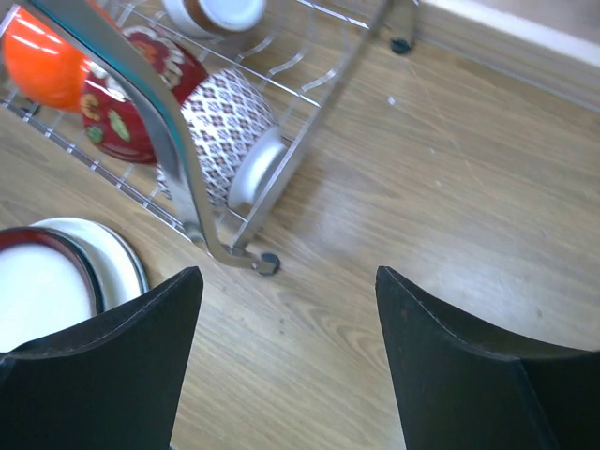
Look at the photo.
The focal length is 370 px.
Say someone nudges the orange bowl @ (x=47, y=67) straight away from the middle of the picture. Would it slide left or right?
left
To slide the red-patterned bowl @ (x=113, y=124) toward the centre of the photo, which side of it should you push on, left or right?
left
